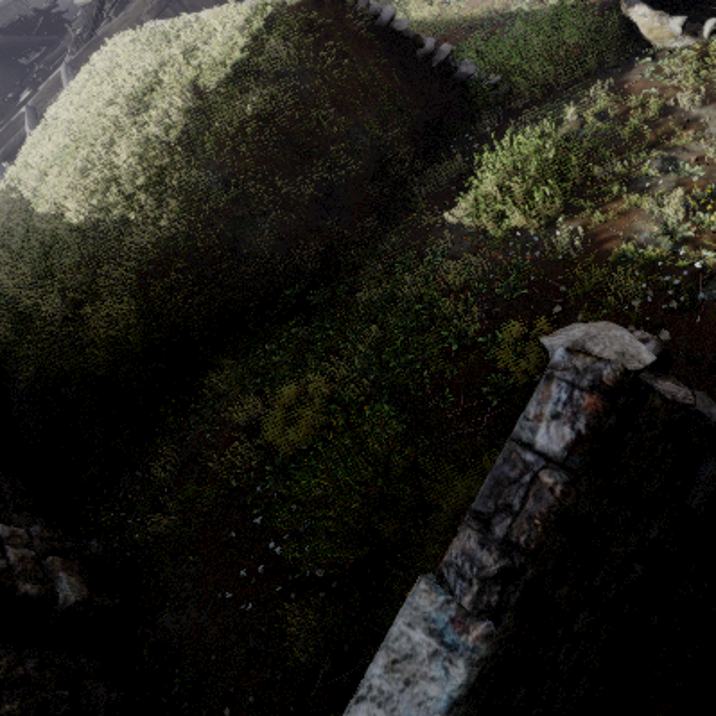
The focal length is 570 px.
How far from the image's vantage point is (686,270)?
5.36 meters

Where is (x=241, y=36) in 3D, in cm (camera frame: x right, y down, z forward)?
(-161, -452, 793)

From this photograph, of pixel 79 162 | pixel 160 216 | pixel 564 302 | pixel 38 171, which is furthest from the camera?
pixel 38 171

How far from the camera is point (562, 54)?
8.47 meters

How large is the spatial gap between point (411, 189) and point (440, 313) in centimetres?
265

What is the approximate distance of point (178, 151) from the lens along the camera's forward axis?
27.0ft

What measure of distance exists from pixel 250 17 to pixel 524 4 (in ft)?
20.4

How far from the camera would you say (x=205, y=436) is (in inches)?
285

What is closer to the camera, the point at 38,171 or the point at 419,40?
the point at 419,40

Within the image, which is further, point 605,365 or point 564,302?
point 564,302

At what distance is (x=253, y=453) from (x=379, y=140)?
15.9 ft

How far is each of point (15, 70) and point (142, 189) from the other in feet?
92.3

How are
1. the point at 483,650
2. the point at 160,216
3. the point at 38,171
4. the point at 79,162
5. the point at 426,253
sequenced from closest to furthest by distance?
the point at 483,650 → the point at 426,253 → the point at 160,216 → the point at 79,162 → the point at 38,171

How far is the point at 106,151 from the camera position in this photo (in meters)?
9.05

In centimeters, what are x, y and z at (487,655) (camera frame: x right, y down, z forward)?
(57, 126, 257)

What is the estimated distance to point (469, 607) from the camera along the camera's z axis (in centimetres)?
266

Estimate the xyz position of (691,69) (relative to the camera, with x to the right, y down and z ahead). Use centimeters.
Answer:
(452, -390, 684)

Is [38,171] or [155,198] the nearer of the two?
[155,198]

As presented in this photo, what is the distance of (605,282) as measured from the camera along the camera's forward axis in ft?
19.0

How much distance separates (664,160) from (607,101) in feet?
5.35

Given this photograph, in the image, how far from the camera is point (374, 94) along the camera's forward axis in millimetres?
8293

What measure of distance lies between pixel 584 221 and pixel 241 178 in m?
4.69

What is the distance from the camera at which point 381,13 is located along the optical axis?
819 cm
